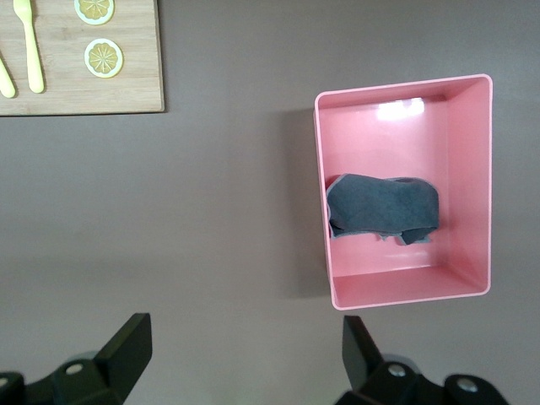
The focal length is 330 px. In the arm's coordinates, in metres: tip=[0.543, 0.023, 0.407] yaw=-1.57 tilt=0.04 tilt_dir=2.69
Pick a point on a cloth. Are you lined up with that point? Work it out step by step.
Cloth: at (381, 207)
Where the gripper would land: (267, 202)
Offset right in the picture ≈ 0.185 m
Offset up in the picture ≈ -0.004 m
Picture right, in the arm's axes = (cos(yaw), sin(yaw)) = (cos(-1.57), sin(-1.57)) = (0.001, -1.000)
Picture up, in the arm's axes = (-sin(yaw), cos(yaw)) = (1.000, 0.001)
Move = offset right × picture right + offset up × picture up = 0.185 × (0.001, -1.000) + (-0.004) × (1.000, 0.001) = (-0.004, -0.185) m
Target = tip + move = (0.543, 0.023) + (-0.004, -0.185) = (0.539, -0.162) m
Distance to move = √((-0.004)² + (-0.185)²) = 0.185 m
Lined up (within 0.02 m)? 0.185 ≥ 0.02, so no
